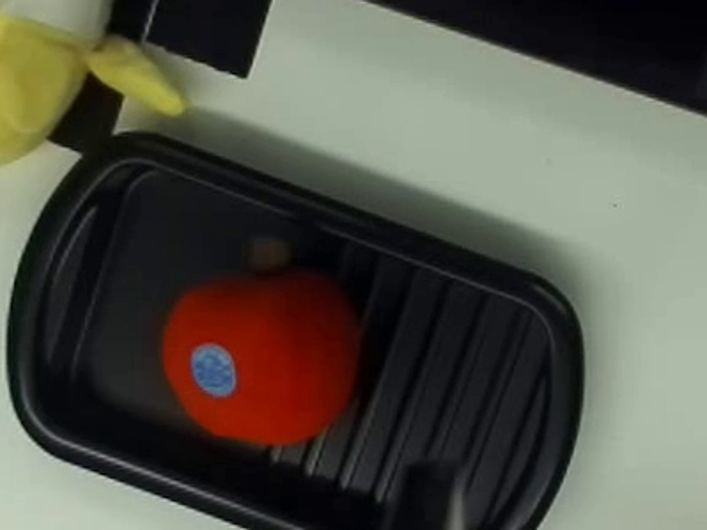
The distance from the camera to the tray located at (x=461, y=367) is 58cm.
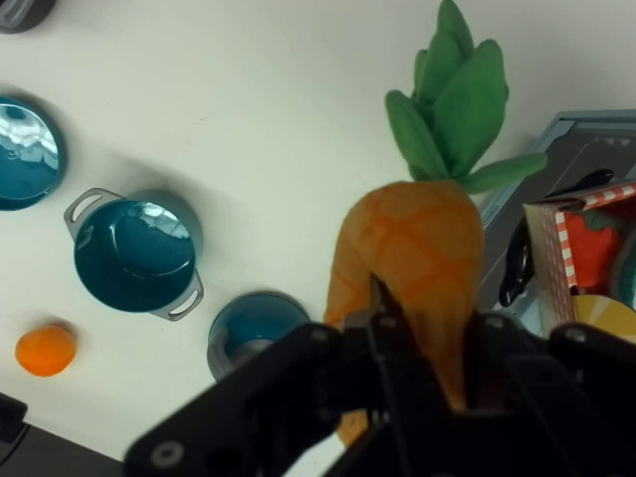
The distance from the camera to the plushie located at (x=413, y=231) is 15cm.
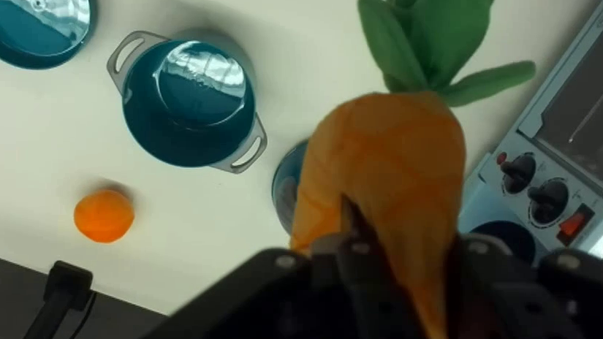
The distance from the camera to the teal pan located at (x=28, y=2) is 48cm.
